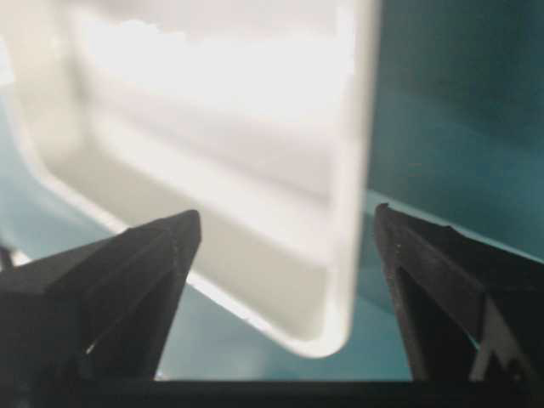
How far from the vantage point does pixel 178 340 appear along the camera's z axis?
438 millimetres

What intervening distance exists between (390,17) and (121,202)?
8.87 inches

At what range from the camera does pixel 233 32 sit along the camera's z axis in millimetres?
252

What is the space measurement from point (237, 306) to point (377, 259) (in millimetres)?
78

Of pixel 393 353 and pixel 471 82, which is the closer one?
pixel 471 82

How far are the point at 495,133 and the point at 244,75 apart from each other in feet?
0.393

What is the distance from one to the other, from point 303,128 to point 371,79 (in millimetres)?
46

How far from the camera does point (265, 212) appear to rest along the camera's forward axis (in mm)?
294

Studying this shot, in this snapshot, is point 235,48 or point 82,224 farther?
point 82,224

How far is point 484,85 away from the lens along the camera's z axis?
184 mm

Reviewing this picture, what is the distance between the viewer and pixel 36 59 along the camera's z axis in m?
0.363

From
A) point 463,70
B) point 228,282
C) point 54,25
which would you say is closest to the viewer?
point 463,70

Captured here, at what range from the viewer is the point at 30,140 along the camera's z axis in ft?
1.254

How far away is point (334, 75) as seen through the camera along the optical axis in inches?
8.86

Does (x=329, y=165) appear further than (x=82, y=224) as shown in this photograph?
No

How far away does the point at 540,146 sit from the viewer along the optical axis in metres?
0.181

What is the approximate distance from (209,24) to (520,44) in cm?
14.3

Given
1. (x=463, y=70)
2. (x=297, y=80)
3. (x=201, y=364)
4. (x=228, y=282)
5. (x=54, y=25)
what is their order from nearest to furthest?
(x=463, y=70) → (x=297, y=80) → (x=228, y=282) → (x=54, y=25) → (x=201, y=364)

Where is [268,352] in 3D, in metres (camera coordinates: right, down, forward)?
(0.000, 0.090, 0.353)

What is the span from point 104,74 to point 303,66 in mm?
161

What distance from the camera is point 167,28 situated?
0.283 meters

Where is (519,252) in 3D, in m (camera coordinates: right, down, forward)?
(0.092, 0.015, 0.203)

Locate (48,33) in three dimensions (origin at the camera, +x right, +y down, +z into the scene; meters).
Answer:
(-0.143, -0.117, 0.360)
